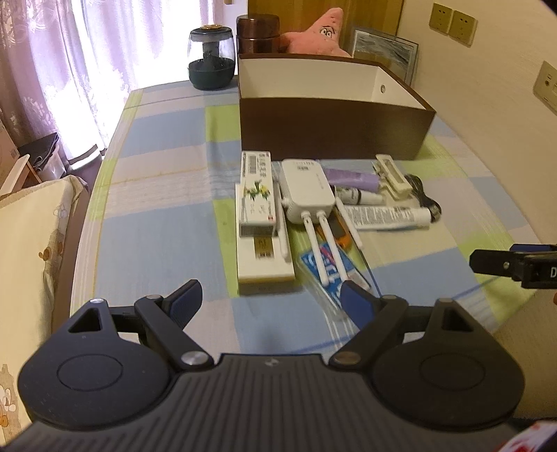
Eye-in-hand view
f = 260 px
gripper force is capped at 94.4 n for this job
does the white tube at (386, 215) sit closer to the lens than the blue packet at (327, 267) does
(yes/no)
no

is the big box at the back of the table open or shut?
it's open at the top.

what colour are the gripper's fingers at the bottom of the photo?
black

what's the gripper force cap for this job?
the gripper force is capped at 94.4 n.

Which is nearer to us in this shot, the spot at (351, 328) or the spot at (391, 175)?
The spot at (351, 328).

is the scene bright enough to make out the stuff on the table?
yes, it's brightly lit and the items on the table are easy to see.

